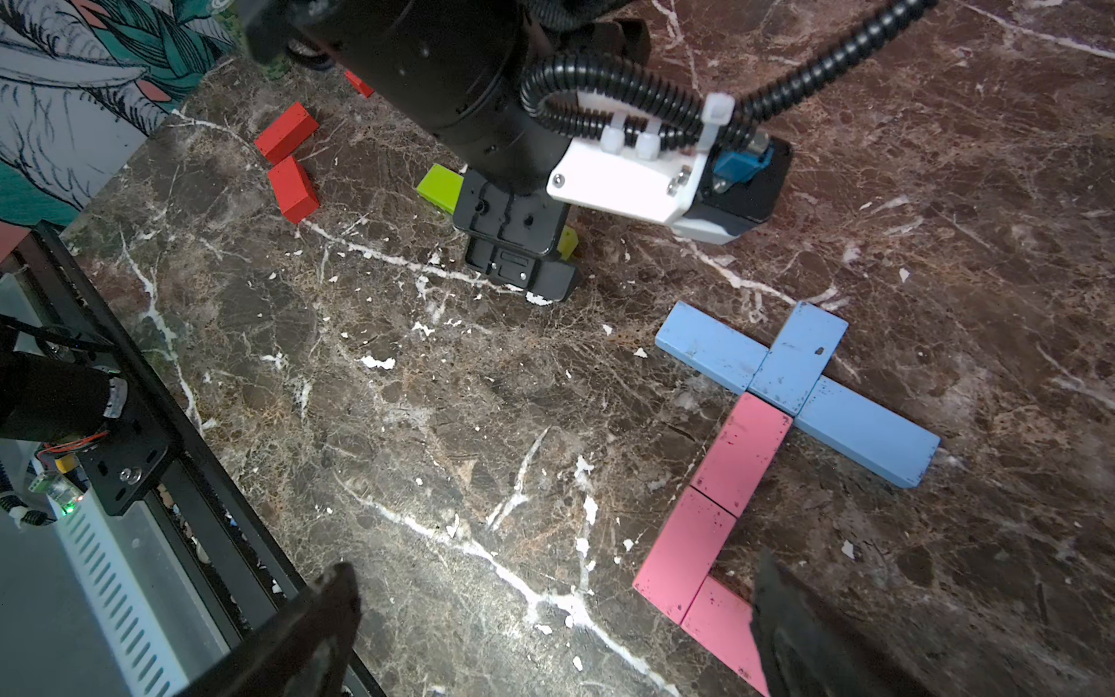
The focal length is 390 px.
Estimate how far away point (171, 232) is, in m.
0.416
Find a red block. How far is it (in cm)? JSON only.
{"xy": [296, 124], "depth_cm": 39.5}
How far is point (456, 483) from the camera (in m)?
0.266
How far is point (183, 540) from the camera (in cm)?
30.3
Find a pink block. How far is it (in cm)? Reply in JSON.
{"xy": [741, 453], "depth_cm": 21.9}
